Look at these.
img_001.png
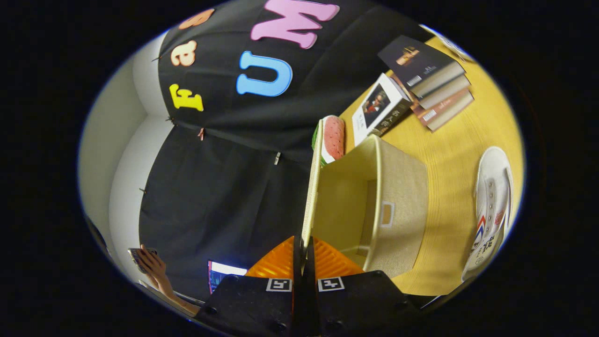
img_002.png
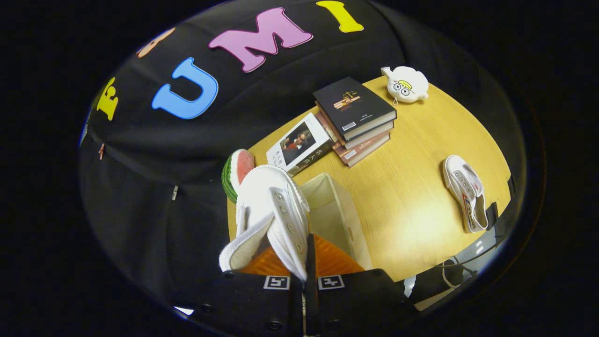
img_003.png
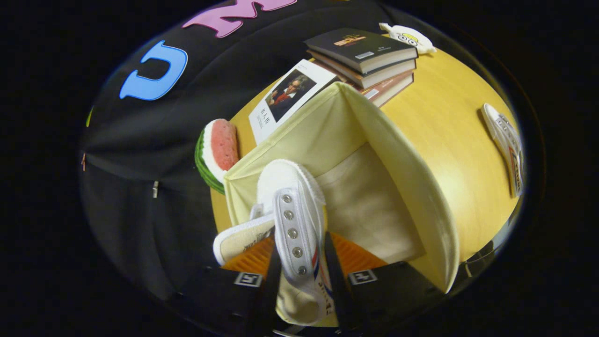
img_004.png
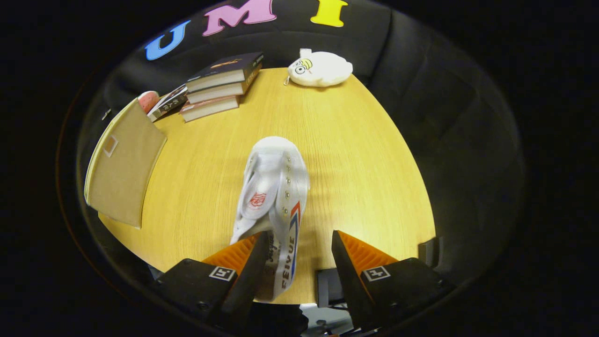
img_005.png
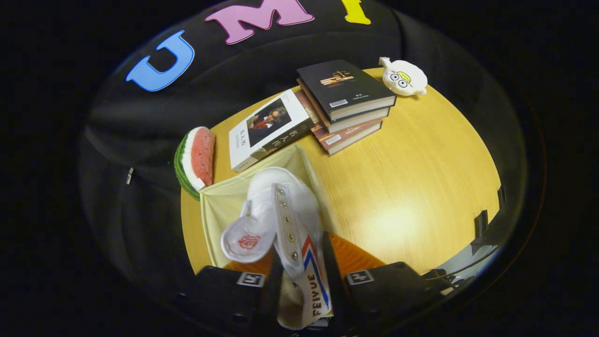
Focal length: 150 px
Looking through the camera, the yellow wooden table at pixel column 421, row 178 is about 281mm away.
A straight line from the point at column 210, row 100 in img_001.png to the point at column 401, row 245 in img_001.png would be 1184mm long.
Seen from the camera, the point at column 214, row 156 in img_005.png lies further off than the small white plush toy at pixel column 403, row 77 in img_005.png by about 195mm.
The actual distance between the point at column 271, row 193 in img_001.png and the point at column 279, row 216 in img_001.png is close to 206mm.
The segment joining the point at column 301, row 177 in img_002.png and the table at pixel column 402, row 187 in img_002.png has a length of 318mm.
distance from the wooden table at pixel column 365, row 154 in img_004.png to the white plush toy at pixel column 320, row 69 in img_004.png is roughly 299mm
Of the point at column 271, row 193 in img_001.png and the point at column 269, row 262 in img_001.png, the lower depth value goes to the point at column 269, row 262 in img_001.png.
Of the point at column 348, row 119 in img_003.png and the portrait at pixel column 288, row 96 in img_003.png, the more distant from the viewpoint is the portrait at pixel column 288, row 96 in img_003.png.
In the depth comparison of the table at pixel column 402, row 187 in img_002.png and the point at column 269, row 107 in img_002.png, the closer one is the table at pixel column 402, row 187 in img_002.png.
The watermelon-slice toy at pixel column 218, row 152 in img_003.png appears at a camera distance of 366mm.
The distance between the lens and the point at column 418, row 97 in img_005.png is 351mm.
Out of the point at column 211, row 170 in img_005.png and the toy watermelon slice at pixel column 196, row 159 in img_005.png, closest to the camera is the toy watermelon slice at pixel column 196, row 159 in img_005.png.
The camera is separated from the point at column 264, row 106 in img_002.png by 649mm.
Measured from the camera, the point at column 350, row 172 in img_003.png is 251mm away.
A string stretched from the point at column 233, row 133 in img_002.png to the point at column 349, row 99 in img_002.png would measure 598mm.
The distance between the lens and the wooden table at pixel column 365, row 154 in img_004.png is 266mm.
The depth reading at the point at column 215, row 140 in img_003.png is 377mm.
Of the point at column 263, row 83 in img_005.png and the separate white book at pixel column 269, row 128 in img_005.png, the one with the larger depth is the point at column 263, row 83 in img_005.png.
